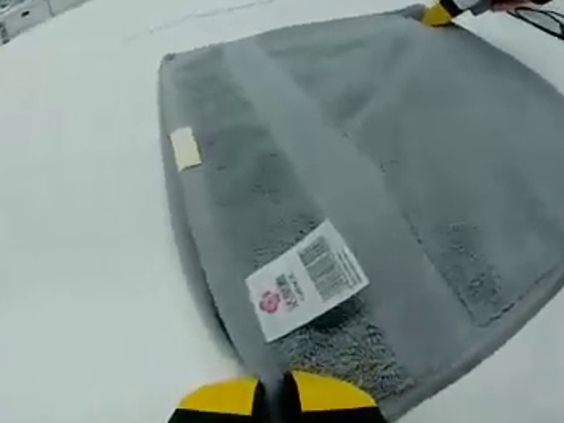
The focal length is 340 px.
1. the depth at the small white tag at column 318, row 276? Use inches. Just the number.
5.2
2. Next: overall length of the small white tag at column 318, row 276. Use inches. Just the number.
1.8
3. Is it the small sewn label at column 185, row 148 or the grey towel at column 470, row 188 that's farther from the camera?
small sewn label
